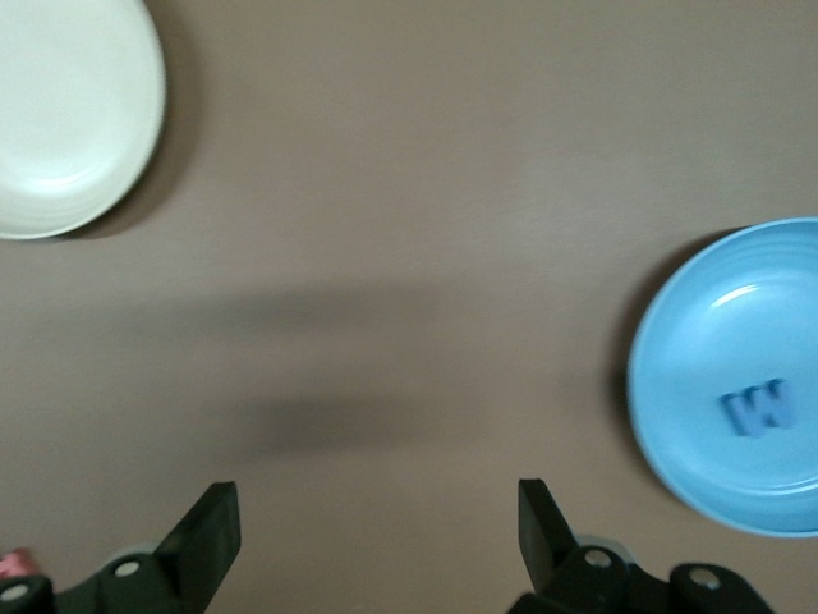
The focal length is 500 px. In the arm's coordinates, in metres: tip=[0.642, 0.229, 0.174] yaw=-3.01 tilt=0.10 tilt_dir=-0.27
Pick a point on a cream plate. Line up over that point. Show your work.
Cream plate: pixel (64, 115)
Spot straight below the gripper: (417, 376)
Gap right in the picture ≈ -0.241 m
Gap up in the picture ≈ 0.183 m
Picture right, in the arm's axes = (cos(yaw), sin(yaw)) = (cos(-3.01), sin(-3.01)) = (-0.991, -0.131)
Picture up, in the arm's axes = (-sin(yaw), cos(yaw)) = (0.131, -0.991)
Move = gap right × picture right + gap up × picture up = -0.241 × (-0.991, -0.131) + 0.183 × (0.131, -0.991) = (0.263, -0.150) m
New position = tip + move = (0.642, 0.229) + (0.263, -0.150) = (0.905, 0.079) m
Length of the move = √(0.263² + (-0.150)²) = 0.303 m
Lined up before moving (within 0.02 m)? 0.303 ≥ 0.02, so no
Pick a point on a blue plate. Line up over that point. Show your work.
Blue plate: pixel (715, 333)
Spot straight below the gripper: (417, 376)
Gap right in the picture ≈ 0.194 m
Gap up in the picture ≈ 0.030 m
Picture right, in the arm's axes = (cos(yaw), sin(yaw)) = (cos(-3.01), sin(-3.01)) = (-0.991, -0.131)
Picture up, in the arm's axes = (-sin(yaw), cos(yaw)) = (0.131, -0.991)
Move = gap right × picture right + gap up × picture up = 0.194 × (-0.991, -0.131) + 0.030 × (0.131, -0.991) = (-0.188, -0.055) m
New position = tip + move = (0.642, 0.229) + (-0.188, -0.055) = (0.454, 0.174) m
Length of the move = √((-0.188)² + (-0.055)²) = 0.196 m
Lined up before moving (within 0.02 m)? 0.196 ≥ 0.02, so no
